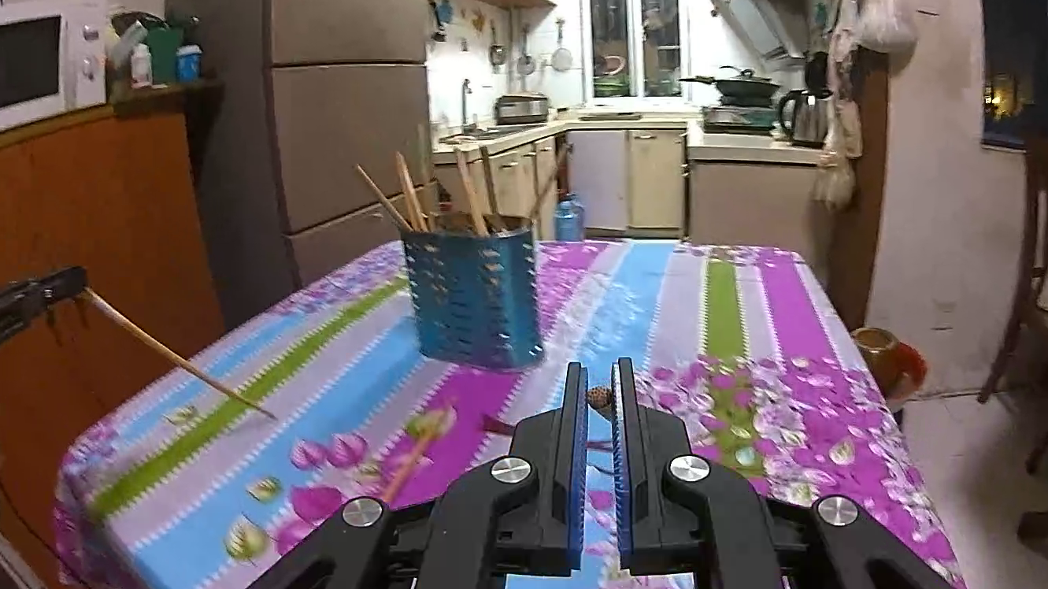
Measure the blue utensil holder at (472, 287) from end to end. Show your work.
Actual span ≈ 15.6 cm
Endpoints: (465, 216), (479, 366)
Apparent span = √((479 − 465)² + (366 − 216)²) = 151 px
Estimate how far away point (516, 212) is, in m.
2.244
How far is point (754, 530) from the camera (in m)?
0.062
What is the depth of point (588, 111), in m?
3.437
